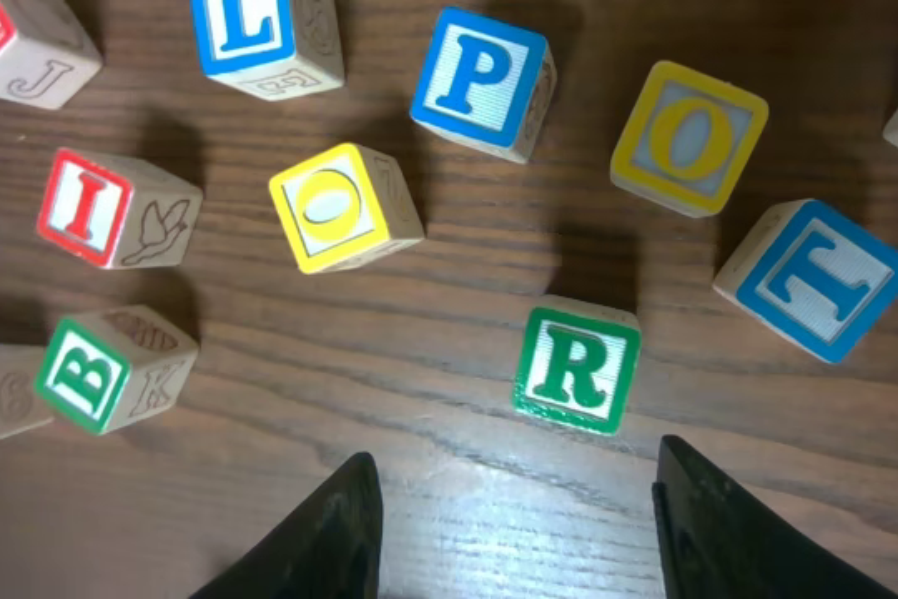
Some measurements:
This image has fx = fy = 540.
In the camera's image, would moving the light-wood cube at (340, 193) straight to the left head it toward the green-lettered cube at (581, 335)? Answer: no
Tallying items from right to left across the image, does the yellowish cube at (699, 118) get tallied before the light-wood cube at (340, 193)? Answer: yes
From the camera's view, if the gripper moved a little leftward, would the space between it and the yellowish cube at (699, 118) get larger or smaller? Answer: larger
